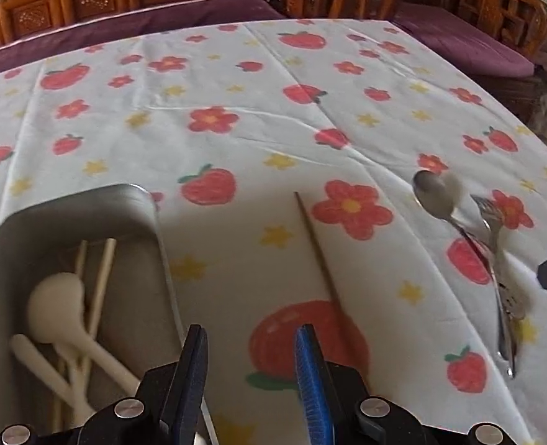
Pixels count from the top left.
Quick one: depth of the brown chopstick at (321,260)? A rough figure will do. Say it as you would aloud. Answer: twenty-nine centimetres
Camera-to-grey metal tray at (2,266) range? A rough figure will do. Say it as you would aloud. Answer: twenty-one centimetres
Work out how far the point at (370,146) is from the camera's viewpoint. A rough figure will do. Say it as you would aloud. Answer: thirty-nine centimetres
From the grey metal tray at (2,266), how far is the point at (295,35)? A rough figure will do. Say it as you would aloud. Answer: fifty-six centimetres
Would the point at (162,342) be farther from the viewpoint than the point at (295,35)? (yes/no) Answer: no
What distance is the point at (258,377) from the camera at? A rough figure will do. Say it as you would aloud. Answer: twenty-two centimetres
Compute the depth of the point at (243,278) in camera coordinates. A rough figure will do. Say it as you would aloud. Answer: twenty-seven centimetres
How far does the camera sit from the point at (351,401)? A rough figure will do. Say it as you would aloud. Answer: eight centimetres
